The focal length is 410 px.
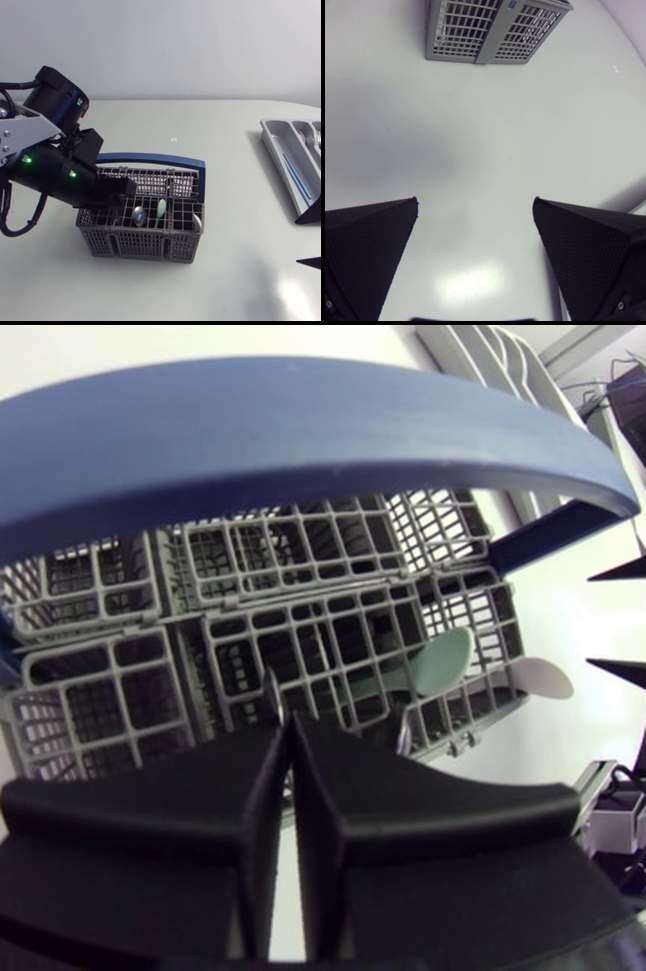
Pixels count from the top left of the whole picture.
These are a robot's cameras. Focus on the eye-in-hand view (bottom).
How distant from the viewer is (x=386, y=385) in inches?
1.56

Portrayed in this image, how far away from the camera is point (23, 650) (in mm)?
92

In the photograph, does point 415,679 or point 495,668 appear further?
point 495,668

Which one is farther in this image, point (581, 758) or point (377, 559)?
point (581, 758)

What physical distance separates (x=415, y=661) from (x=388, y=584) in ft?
0.108

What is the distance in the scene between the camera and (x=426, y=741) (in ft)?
0.523

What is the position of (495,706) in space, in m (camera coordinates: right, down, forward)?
(0.083, 0.029, 0.182)

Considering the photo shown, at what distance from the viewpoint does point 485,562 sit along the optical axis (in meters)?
0.189

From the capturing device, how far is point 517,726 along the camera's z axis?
361 millimetres

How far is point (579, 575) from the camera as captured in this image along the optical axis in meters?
0.477

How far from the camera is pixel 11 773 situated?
0.571 feet

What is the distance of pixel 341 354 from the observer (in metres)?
0.349

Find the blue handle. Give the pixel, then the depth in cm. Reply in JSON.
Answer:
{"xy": [236, 449], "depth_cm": 3.2}

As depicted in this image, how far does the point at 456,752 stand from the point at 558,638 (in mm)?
342

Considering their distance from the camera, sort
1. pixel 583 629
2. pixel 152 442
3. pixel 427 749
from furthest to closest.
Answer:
pixel 583 629, pixel 427 749, pixel 152 442

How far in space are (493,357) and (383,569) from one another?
19.14 inches

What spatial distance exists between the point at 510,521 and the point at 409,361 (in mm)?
230

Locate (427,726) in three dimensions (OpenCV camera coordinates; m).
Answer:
(0.045, 0.034, 0.170)
